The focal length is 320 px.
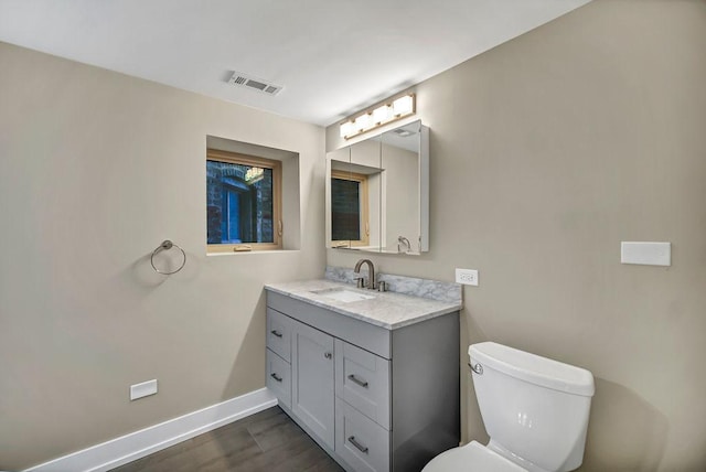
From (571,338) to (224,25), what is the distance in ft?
7.06

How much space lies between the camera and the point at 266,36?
5.24 ft

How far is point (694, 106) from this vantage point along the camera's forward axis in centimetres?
115

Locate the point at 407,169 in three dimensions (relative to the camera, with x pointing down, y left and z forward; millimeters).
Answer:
(-432, -353, 2068)

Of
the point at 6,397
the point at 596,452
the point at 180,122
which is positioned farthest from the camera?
the point at 180,122

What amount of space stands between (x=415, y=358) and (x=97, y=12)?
7.07 ft

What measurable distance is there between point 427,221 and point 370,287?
68 cm

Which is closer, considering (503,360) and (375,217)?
(503,360)

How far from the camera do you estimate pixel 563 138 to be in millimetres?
1469

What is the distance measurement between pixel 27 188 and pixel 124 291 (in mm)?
715

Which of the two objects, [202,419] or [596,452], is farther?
[202,419]

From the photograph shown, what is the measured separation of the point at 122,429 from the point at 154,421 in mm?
165

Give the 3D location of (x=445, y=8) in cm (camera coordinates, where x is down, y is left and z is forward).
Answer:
(-100, -40, 141)

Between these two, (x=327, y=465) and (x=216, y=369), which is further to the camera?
(x=216, y=369)

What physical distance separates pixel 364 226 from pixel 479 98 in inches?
44.7

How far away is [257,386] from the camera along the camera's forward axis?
96.4 inches

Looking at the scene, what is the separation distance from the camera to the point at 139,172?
77.7 inches

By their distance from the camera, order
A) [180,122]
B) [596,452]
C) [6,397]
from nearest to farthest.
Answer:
[596,452]
[6,397]
[180,122]

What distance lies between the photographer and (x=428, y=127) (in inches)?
79.1

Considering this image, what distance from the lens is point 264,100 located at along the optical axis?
2.33 m

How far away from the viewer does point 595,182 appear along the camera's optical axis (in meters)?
1.38

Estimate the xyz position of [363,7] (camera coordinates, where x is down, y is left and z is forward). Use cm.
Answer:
(-100, -5, 140)

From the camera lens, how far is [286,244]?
2.84 meters
